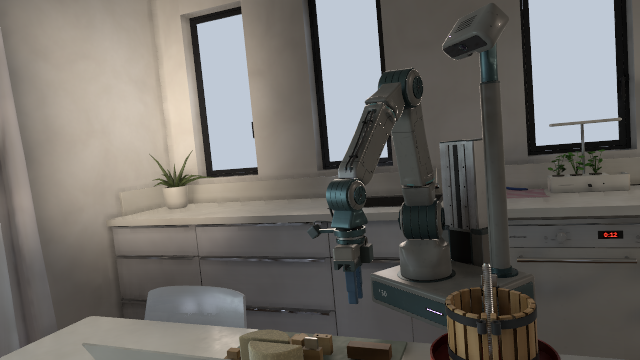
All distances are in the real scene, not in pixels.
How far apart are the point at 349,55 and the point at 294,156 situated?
0.76 m

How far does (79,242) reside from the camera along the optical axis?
8.491ft

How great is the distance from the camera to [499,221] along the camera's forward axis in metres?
1.18

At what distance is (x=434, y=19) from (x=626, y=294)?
169.7 centimetres

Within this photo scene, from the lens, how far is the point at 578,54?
2397mm

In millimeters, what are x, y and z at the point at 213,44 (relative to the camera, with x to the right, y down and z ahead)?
(-787, -1002, 3229)

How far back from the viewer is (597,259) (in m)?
1.78

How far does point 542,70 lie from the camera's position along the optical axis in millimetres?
2468

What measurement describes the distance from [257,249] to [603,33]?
7.239ft

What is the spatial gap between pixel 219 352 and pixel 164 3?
2.85m

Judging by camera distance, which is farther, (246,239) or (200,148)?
(200,148)

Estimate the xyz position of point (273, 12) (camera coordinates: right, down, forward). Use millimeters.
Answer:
(-309, -1113, 2902)

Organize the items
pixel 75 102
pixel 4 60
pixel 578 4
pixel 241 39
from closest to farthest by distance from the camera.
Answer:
pixel 4 60
pixel 578 4
pixel 75 102
pixel 241 39

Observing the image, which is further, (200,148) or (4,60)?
(200,148)

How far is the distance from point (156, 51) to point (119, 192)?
3.694 ft

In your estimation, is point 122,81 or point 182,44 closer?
point 122,81

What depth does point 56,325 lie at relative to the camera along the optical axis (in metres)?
2.21

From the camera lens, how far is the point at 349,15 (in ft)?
9.30

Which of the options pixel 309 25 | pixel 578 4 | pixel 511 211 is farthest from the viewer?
pixel 309 25

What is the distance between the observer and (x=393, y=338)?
2186 millimetres

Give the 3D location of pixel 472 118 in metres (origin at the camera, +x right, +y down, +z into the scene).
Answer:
(0.880, -0.355, 2.522)

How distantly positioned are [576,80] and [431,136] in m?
0.83

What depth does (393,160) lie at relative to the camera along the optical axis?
271.5 cm
